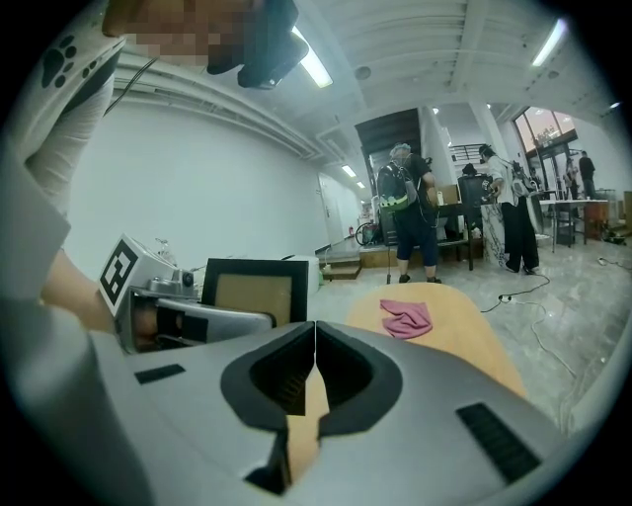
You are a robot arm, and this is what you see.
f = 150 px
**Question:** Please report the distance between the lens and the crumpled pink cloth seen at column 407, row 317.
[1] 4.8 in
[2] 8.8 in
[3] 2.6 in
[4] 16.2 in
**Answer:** [4] 16.2 in

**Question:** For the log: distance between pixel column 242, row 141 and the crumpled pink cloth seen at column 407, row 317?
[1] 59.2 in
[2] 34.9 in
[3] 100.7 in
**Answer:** [3] 100.7 in

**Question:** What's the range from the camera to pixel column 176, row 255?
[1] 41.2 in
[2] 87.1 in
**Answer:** [1] 41.2 in

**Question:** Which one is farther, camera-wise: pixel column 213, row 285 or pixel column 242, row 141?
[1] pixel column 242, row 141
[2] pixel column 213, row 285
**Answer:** [1] pixel column 242, row 141

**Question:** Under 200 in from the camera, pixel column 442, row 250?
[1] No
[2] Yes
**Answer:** [2] Yes

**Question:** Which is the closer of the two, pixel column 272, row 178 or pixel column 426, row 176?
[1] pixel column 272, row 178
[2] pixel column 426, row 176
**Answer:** [2] pixel column 426, row 176

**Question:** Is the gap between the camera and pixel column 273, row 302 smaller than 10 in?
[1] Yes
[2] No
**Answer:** [1] Yes

